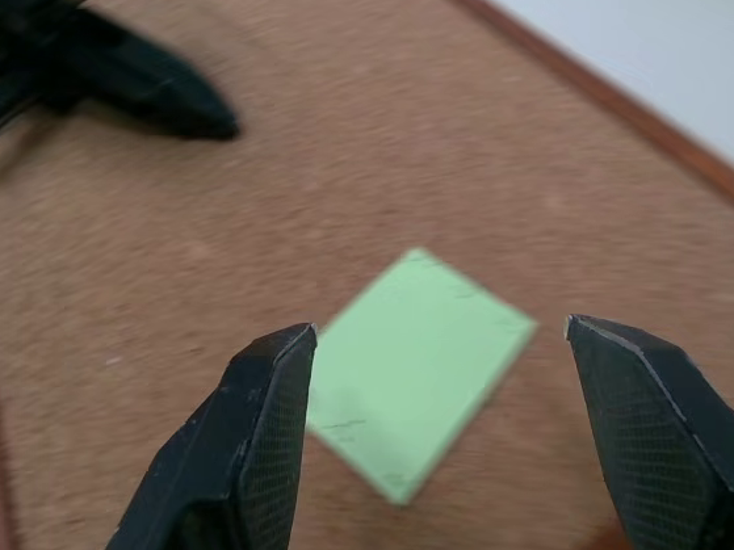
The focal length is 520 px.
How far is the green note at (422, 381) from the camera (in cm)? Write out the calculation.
Actual size: about 5.4 cm
Endpoints: (336, 317), (471, 417)
Size in the image = sqrt((471 - 336)^2 + (417 - 317)^2) = 168 px
Distance = focal length * actual size / size in the image = 520 * 5.4 / 168 = 16.7 cm
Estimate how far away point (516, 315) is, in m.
0.18
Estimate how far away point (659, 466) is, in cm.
7.0
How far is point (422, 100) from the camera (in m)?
0.25
